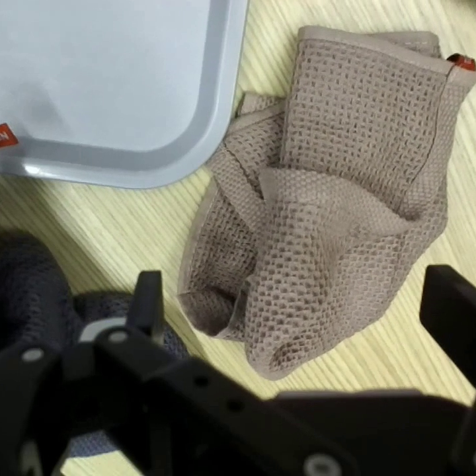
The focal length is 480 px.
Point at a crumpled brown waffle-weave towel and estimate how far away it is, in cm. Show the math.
Pixel: (363, 113)
Endpoints: (218, 339), (434, 33)
Apparent size = √((434 − 218)² + (339 − 33)²) = 375 px
True size ≈ 21.8 cm
Distance = focal length × true size / apparent size = 480 × 21.8 / 375 = 27.9 cm
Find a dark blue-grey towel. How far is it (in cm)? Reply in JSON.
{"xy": [33, 283], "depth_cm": 28.9}
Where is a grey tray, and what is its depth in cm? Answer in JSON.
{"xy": [39, 79], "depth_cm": 28.3}
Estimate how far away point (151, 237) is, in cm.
32.4
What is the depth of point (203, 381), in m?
0.091
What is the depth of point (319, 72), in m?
0.258
